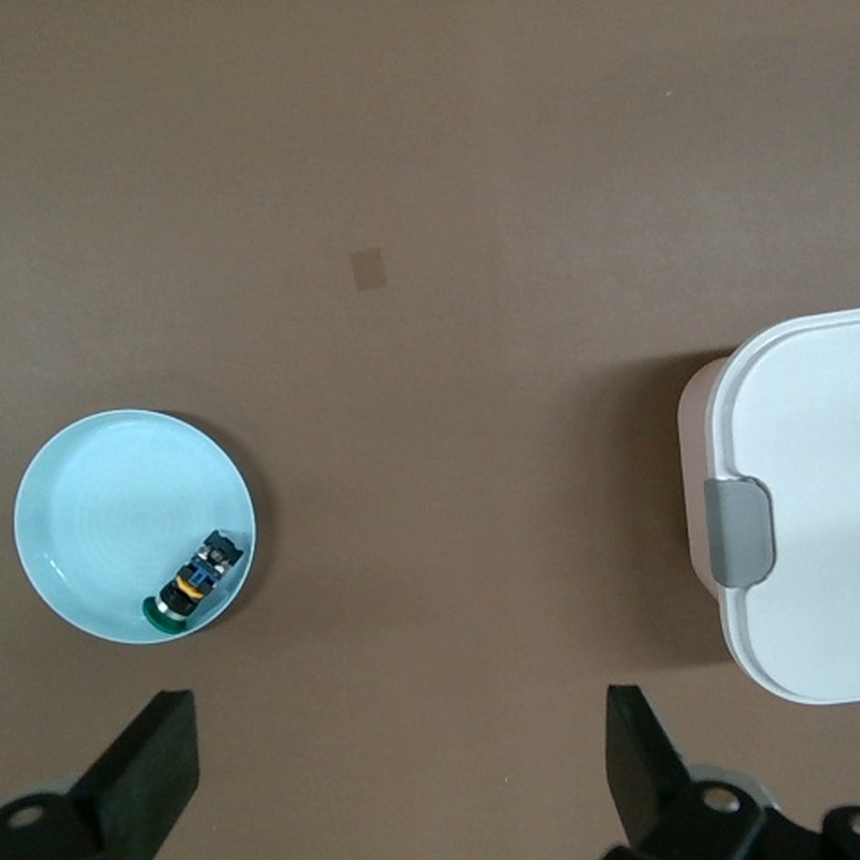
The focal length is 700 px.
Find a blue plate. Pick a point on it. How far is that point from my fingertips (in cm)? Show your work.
Where the fingertips would meet: at (406, 700), depth ≈ 16.4 cm
Blue plate: at (124, 493), depth ≈ 54.9 cm
Ahead = object depth − fingertip depth = 54.9 − 16.4 = 38.5 cm
Right of the fingertips ≈ -24.8 cm
Down from the fingertips ≈ -1.8 cm
Distance = √(ahead² + right² + down²) = √(38.5² + (-24.8)² + (-1.8)²) = 45.8 cm
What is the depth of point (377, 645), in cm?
56.6
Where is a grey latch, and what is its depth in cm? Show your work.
Pixel: (740, 529)
Edge pixels: (735, 478), (745, 587)
Apparent size = √((745 − 735)² + (587 − 478)²) = 109 px
Real size ≈ 6.4 cm
Distance = focal length × real size / apparent size = 700 × 6.4 / 109 = 41.1 cm
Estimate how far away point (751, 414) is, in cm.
39.6
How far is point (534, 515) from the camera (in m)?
0.557
